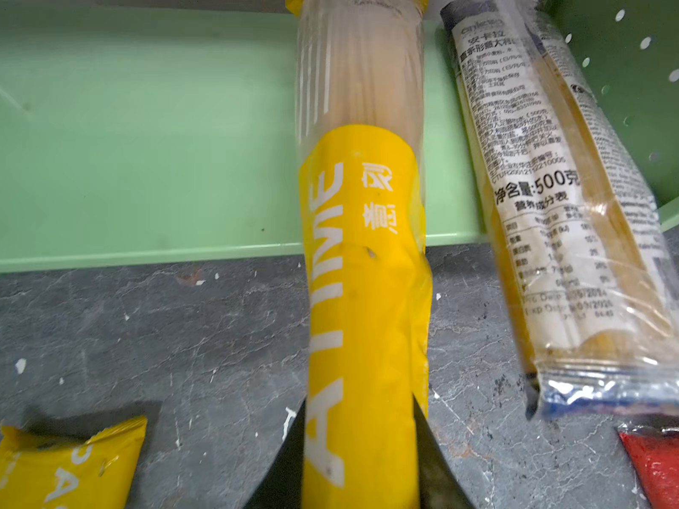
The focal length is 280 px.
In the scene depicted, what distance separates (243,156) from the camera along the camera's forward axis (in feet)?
0.523

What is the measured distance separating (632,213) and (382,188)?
0.373 ft

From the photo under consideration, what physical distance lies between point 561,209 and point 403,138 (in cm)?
7.5

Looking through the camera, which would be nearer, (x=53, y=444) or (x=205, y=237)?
(x=205, y=237)

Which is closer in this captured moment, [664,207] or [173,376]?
[664,207]

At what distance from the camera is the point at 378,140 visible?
8.8 cm

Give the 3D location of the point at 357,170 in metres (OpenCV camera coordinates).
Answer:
(0.006, -0.023, 0.082)

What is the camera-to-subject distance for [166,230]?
0.141m

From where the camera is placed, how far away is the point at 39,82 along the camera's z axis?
0.178 m

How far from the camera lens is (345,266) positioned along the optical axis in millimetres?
67

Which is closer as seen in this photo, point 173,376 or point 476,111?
point 476,111

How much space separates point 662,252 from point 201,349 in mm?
284

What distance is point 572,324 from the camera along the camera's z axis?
9.7 centimetres

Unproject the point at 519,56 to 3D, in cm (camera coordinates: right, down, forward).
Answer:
(10.6, -10.9, 15.5)

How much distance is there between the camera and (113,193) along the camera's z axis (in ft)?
0.488

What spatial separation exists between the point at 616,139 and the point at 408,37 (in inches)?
4.54

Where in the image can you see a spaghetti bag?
(364,264)

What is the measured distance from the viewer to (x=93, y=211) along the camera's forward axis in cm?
14.4
